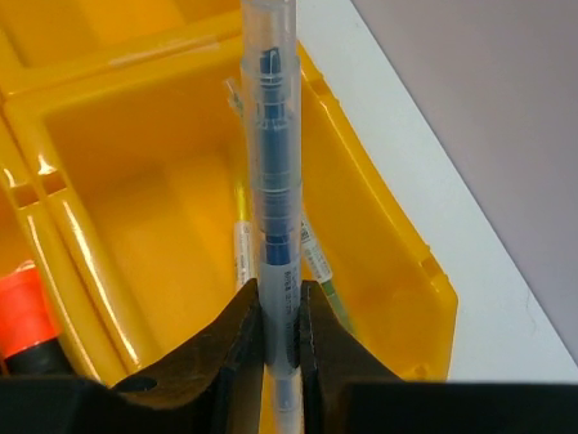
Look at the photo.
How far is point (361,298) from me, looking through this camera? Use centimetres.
23.7 centimetres.
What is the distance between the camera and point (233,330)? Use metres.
0.102 metres.
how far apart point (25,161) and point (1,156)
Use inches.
0.3 inches.
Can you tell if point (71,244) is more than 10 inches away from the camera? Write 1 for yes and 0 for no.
0
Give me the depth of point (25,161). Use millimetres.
169 millimetres.
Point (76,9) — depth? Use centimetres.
27.9 centimetres.
